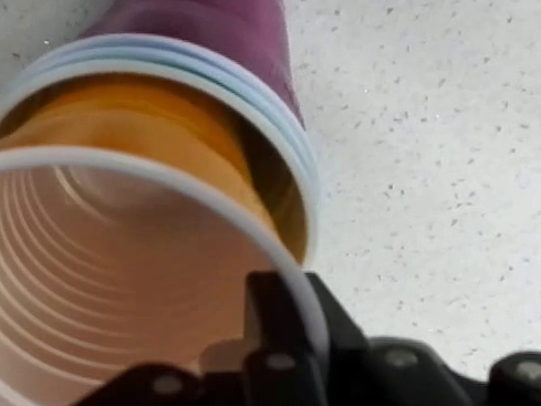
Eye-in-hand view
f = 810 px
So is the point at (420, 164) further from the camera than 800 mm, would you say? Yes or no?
No
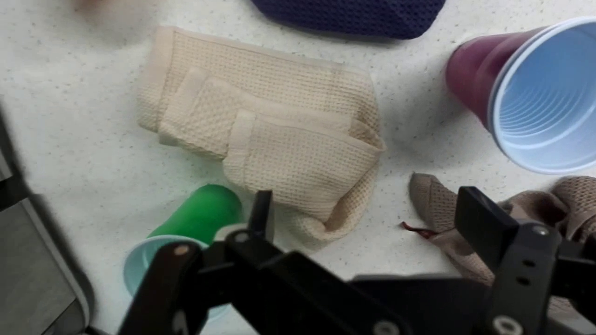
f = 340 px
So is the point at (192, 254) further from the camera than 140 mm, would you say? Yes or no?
No
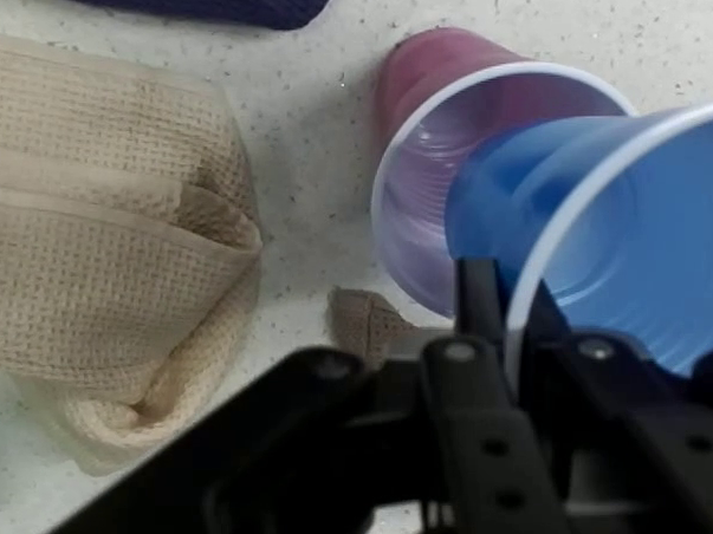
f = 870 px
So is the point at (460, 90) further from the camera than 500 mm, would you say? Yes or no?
No
